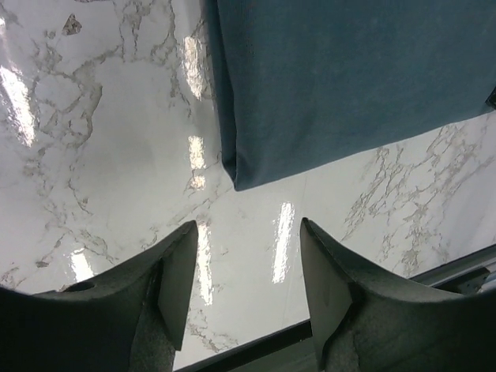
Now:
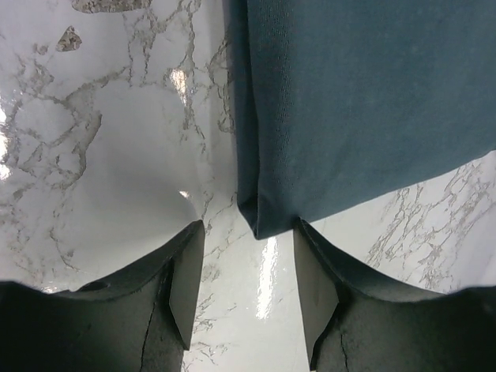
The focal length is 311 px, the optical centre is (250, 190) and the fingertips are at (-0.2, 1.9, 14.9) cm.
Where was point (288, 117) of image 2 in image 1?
[254, 86]
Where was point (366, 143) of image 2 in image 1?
[331, 108]
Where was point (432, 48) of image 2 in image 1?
[393, 19]
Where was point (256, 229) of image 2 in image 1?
[235, 182]
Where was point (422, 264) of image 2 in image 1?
[408, 222]
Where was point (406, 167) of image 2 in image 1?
[373, 129]
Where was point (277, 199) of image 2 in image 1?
[250, 156]
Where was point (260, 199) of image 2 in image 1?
[238, 157]
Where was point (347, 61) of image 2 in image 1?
[310, 35]
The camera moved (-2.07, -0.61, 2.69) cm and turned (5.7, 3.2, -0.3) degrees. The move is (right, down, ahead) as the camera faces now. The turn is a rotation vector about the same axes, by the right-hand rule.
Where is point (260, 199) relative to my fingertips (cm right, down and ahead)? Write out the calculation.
Same point in image 1: (238, 157)
Lens distortion: small
With the camera's turn undone = (238, 157) rotated by (-5.7, -3.2, 0.3) degrees = (221, 188)
Shift in x = 221 - 260 = -39 px
Pixels from centre = 221 - 250 = -29 px
Depth = (focal length · move right - pixels from centre · move ahead) / shift = (311 · (-2.07) - (-29) · 2.69) / (-39) = (-643.77 - (-78.01)) / (-39) = -565.76 / (-39) = 14.5 cm
Right of the camera = (x - centre x) · depth / focal length = (260 - 250) · 14.5 / 311 = 0.5 cm
Down from the camera = (y - centre y) · depth / focal length = (199 - 190) · 14.5 / 311 = 0.4 cm
From the fingertips = (right, down, depth) - fingertips = (0.5, 0.4, 14.5) - (-0.2, 1.9, 14.9) = (0.7, -1.5, -0.4) cm
Between the fingers? maybe
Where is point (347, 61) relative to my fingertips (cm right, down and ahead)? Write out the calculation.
Same point in image 1: (310, 35)
Lens distortion: small
With the camera's turn undone = (310, 35) rotated by (-5.7, -3.2, 0.3) degrees = (291, 73)
Shift in x = 291 - 347 = -56 px
Pixels from centre = 291 - 250 = 41 px
Depth = (focal length · move right - pixels from centre · move ahead) / shift = (311 · (-2.07) - 41 · 2.69) / (-56) = (-643.77 - 110.29) / (-56) = -754.06 / (-56) = 13.5 cm
Right of the camera = (x - centre x) · depth / focal length = (347 - 250) · 13.5 / 311 = 4.2 cm
Down from the camera = (y - centre y) · depth / focal length = (61 - 190) · 13.5 / 311 = -5.6 cm
From the fingertips = (right, down, depth) - fingertips = (4.2, -5.6, 13.5) - (-0.2, 1.9, 14.9) = (4.4, -7.5, -1.4) cm
Between the fingers? no
